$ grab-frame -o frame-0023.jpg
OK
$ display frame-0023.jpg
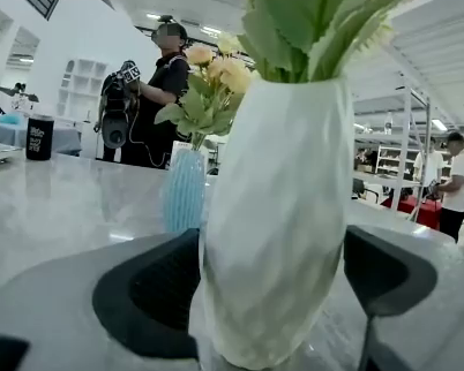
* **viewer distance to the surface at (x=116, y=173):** 49 centimetres
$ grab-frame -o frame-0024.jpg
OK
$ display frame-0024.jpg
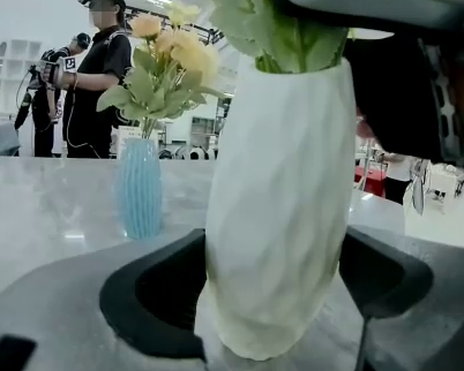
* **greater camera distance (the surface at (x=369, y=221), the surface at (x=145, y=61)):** the surface at (x=369, y=221)
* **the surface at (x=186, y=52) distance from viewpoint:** 18 centimetres
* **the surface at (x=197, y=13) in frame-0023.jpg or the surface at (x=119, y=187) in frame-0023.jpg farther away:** the surface at (x=197, y=13) in frame-0023.jpg
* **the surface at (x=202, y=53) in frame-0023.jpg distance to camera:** 21 centimetres
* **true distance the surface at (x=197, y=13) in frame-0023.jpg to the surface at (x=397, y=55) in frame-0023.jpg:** 764 centimetres
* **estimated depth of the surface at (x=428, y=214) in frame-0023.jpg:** 114 centimetres
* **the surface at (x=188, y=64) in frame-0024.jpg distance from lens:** 19 centimetres
